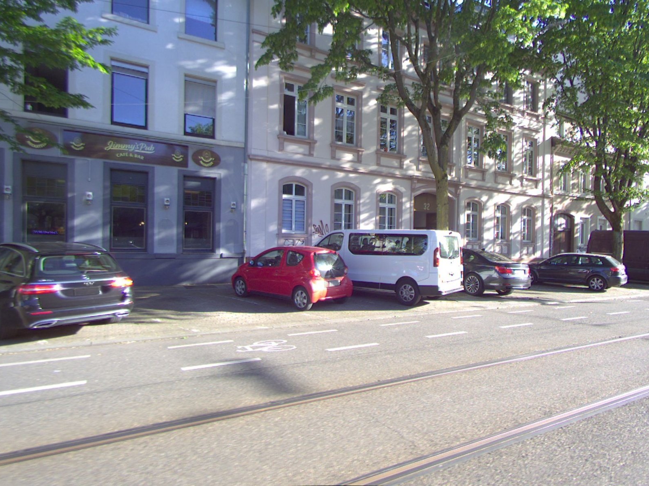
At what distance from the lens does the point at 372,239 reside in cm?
1297

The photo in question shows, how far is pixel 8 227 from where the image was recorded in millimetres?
11358

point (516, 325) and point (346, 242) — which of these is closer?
point (516, 325)

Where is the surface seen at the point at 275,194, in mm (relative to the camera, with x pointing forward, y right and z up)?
(15001, -1827, 1752)

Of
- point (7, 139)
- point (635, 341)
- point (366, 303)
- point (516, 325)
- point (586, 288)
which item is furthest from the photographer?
point (586, 288)

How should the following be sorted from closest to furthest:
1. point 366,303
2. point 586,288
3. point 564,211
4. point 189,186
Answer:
point 366,303, point 189,186, point 586,288, point 564,211

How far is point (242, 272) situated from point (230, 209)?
13.1 ft

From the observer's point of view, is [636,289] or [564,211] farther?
[564,211]

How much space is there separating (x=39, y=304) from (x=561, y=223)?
25.9m

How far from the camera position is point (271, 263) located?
1022 cm

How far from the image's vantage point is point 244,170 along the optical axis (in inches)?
563

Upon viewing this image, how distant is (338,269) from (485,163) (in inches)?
543

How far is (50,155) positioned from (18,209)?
1.68 m

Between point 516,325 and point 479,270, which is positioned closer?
point 516,325

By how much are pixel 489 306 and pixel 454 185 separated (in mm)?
10300

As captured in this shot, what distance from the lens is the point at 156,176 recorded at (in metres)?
13.1

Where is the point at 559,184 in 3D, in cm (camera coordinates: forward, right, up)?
(2364, 1426, 344)

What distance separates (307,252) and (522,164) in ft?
64.5

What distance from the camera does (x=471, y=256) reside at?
12.8 meters

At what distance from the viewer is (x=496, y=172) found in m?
20.7

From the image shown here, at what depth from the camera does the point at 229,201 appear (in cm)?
1403

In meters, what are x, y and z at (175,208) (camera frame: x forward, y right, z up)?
(13.35, -4.86, 1.08)

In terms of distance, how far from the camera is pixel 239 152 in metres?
14.3
